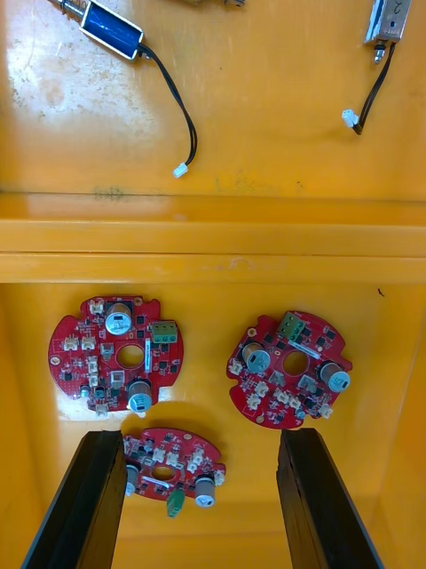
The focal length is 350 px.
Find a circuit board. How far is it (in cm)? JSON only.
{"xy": [293, 368], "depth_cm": 25.9}
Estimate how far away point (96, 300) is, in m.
0.23
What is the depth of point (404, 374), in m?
0.27
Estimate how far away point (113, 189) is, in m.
0.21
